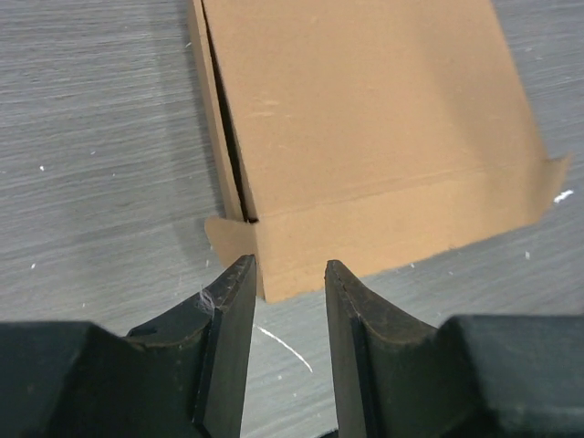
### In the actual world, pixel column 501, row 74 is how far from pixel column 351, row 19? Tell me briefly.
~139 mm

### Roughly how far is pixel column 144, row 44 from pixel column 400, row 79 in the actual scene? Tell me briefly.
I get 205 mm.

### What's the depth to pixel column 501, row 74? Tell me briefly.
Close to 301 mm.

